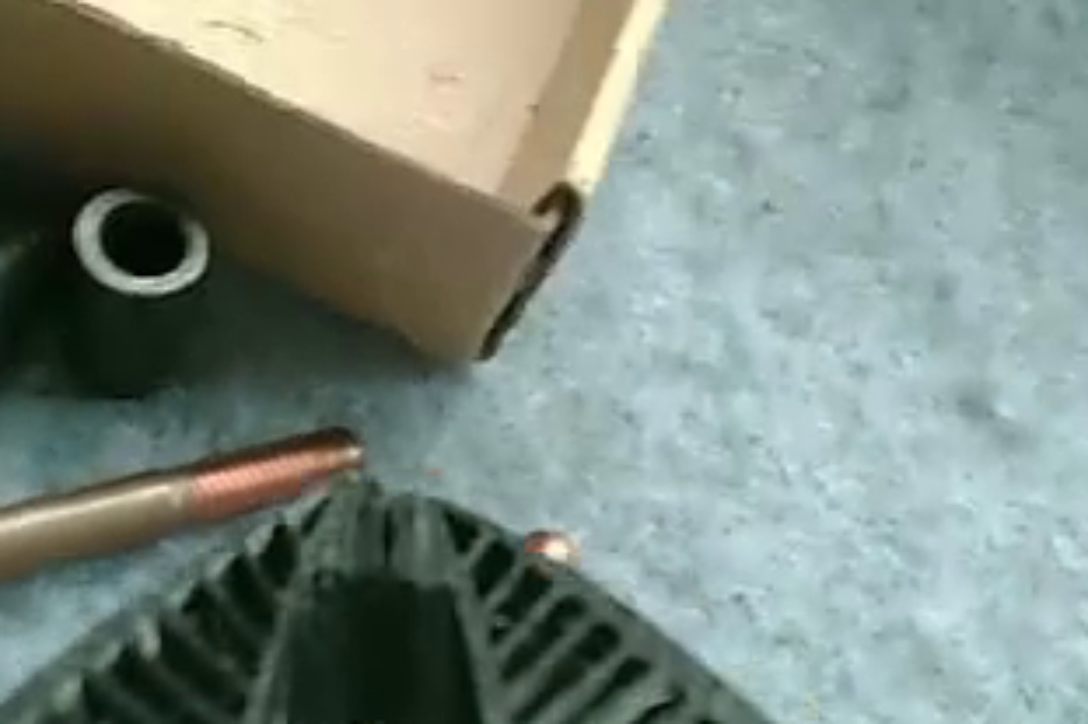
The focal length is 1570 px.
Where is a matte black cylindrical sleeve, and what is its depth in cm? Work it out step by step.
Pixel: (138, 250)
Opposite edges: (70, 290), (203, 299)
Span in pixels = √((203 - 70)² + (299 - 290)²) = 133 px
Actual span ≈ 1.8 cm
Depth = focal length × actual span / span in pixels = 1570 × 1.8 / 133 = 21.2 cm
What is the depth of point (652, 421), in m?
0.256
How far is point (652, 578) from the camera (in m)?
0.243
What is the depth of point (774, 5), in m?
0.308
